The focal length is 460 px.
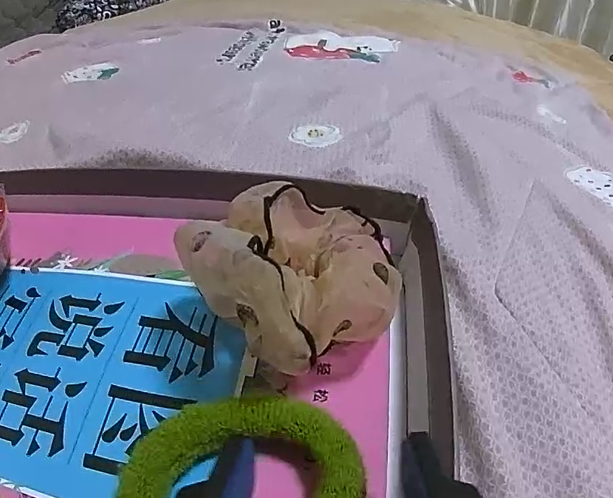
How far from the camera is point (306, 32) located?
605 mm

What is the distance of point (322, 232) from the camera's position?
0.590 ft

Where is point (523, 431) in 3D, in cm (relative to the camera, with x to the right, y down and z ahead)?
(8.6, 7.0, 15.4)

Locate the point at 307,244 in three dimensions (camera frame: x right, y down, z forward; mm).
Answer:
(0, -2, 165)

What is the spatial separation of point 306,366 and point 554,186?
25.7 cm

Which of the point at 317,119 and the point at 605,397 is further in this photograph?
the point at 317,119

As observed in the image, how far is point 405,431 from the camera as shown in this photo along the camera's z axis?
0.155 m

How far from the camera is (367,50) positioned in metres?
0.544

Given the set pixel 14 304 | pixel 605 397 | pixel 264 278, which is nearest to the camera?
pixel 264 278

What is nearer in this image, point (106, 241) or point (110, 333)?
point (110, 333)

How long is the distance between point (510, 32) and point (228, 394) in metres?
1.151

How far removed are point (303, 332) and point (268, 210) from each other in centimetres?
5.6

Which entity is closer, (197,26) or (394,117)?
(394,117)

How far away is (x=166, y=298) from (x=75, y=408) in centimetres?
6.8

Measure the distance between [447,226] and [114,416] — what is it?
197mm

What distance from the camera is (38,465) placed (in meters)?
0.137

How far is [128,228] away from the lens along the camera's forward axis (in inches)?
9.61

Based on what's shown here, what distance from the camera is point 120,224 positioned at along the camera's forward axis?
0.247 m

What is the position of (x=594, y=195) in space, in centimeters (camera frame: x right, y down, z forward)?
(22.2, -5.1, 30.3)

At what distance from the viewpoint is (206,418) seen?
140 millimetres

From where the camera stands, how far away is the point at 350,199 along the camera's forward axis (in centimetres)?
23.2

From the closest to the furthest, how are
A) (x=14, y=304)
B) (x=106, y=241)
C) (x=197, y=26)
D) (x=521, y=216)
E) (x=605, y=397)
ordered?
(x=605, y=397) → (x=14, y=304) → (x=106, y=241) → (x=521, y=216) → (x=197, y=26)

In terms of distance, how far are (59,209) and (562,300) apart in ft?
0.978
